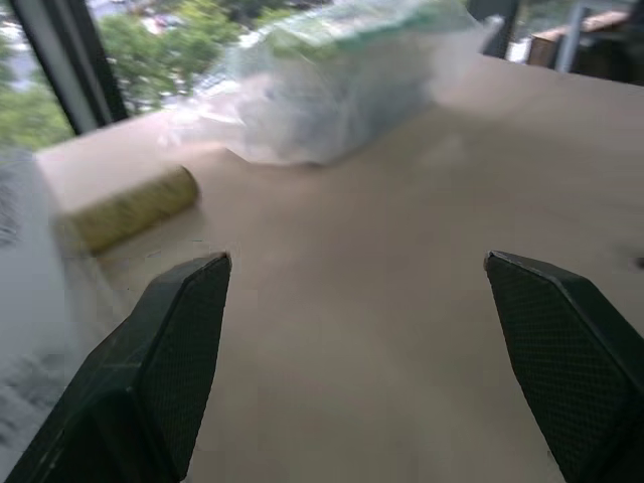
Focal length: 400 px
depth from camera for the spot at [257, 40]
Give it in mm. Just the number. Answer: 378
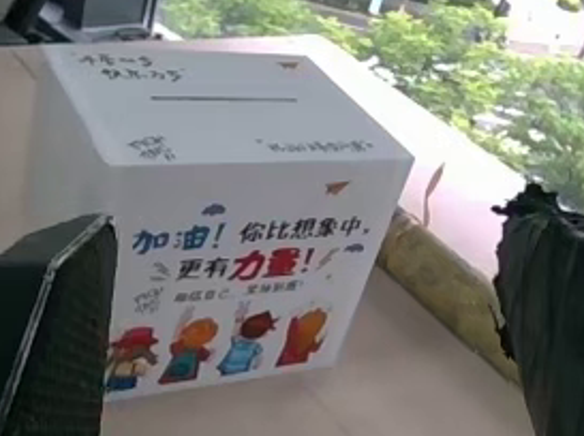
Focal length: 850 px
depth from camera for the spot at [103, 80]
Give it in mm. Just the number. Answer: 472
